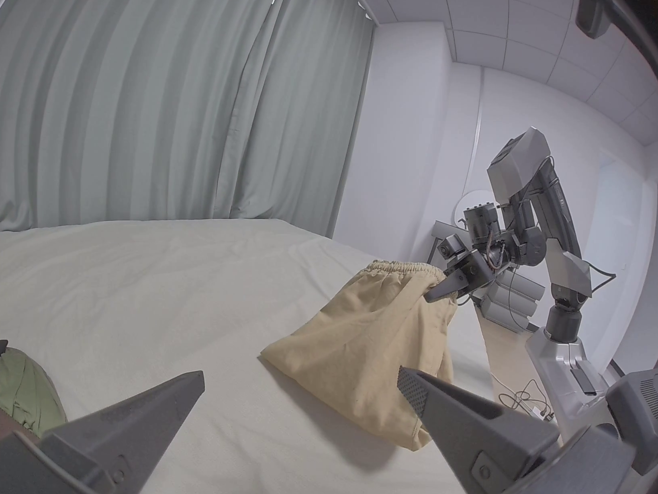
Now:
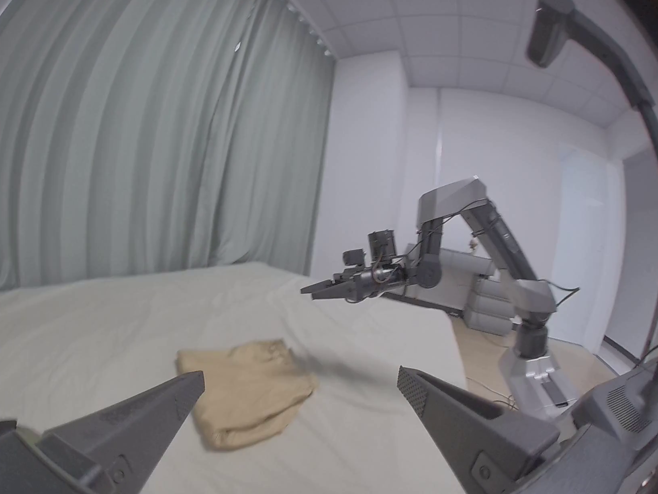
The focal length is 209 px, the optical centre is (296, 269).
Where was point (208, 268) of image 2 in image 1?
[229, 219]
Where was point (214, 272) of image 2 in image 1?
[235, 224]
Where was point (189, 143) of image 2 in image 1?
[219, 91]
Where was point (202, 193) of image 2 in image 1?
[229, 142]
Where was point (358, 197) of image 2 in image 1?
[390, 166]
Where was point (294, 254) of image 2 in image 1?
[318, 215]
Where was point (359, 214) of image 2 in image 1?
[389, 184]
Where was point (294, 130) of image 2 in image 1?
[329, 89]
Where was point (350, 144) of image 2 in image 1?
[386, 110]
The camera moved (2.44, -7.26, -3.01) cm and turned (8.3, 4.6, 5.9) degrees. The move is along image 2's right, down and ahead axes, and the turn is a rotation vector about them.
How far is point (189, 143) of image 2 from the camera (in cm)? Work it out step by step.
Same point in image 1: (219, 91)
Lens distortion: too large to triangulate
Depth ≈ 103.6 cm
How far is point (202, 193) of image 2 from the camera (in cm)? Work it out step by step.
Same point in image 1: (229, 142)
Lens distortion: too large to triangulate
Depth ≈ 118.5 cm
